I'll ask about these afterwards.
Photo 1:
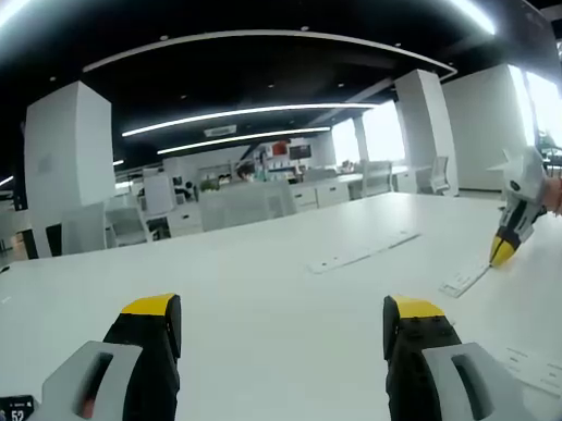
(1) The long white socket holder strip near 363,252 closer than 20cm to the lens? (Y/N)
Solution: N.
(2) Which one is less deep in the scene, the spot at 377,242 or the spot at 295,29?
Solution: In the comparison between the spot at 377,242 and the spot at 295,29, the closer to the camera is the spot at 377,242.
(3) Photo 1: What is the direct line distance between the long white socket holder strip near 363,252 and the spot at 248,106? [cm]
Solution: The estimated distance from the spot at 248,106 to the long white socket holder strip near 363,252 is 459cm.
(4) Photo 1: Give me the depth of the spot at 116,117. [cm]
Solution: From the lens, the spot at 116,117 is about 329cm away.
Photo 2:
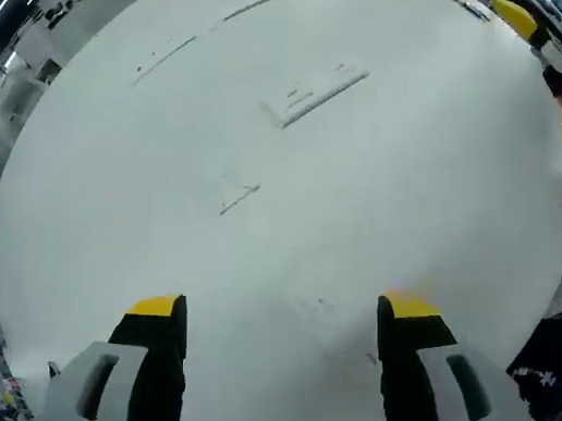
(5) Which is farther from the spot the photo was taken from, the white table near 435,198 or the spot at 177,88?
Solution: Checking the white table near 435,198 against the spot at 177,88, the farther from the camera turns out to be the spot at 177,88.
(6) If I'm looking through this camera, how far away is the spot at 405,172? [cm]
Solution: The spot at 405,172 lies at roughly 17cm from the camera.
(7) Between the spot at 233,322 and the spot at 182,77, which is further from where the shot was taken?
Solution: When the spot at 182,77 and the spot at 233,322 are compared by camera distance, the farther is the spot at 182,77.
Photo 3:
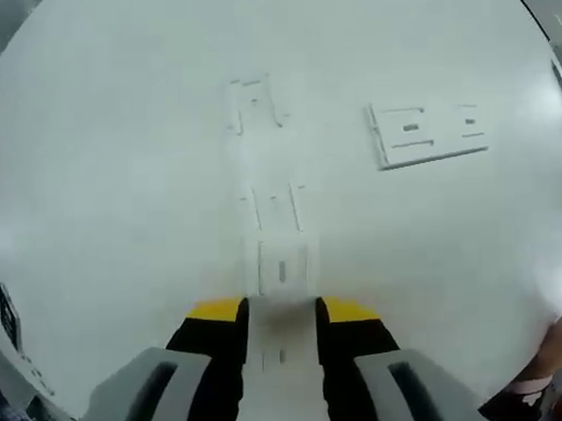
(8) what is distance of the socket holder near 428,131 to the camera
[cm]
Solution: The socket holder near 428,131 appears at a camera distance of 13cm.
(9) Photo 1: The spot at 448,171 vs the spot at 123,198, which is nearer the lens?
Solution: Out of the spot at 448,171 and the spot at 123,198, closest to the camera is the spot at 123,198.
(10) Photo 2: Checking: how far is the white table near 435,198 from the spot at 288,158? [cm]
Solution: The estimated distance from the spot at 288,158 to the white table near 435,198 is 13cm.
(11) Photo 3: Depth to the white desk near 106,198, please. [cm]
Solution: The photo places the white desk near 106,198 at a depth of 14cm.
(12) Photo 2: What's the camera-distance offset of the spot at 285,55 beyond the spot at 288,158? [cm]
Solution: The additional distance from the camera to the spot at 285,55, beyond the spot at 288,158, is 3cm.
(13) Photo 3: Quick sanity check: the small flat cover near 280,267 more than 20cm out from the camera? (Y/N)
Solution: N.
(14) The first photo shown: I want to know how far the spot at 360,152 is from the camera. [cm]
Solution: The z-distance from the camera to the spot at 360,152 is 489cm.
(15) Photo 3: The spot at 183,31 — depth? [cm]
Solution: The photo places the spot at 183,31 at a depth of 13cm.
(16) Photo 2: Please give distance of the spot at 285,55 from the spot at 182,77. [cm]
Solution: Straight-line distance, the spot at 285,55 to the spot at 182,77: 13cm.
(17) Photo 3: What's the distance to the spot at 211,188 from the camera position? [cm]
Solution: The distance between the lens and the spot at 211,188 is 13cm.
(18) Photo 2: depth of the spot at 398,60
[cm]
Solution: The spot at 398,60 sits 19cm from the camera.
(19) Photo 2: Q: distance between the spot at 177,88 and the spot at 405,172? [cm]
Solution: The estimated distance from the spot at 405,172 to the spot at 177,88 is 26cm.
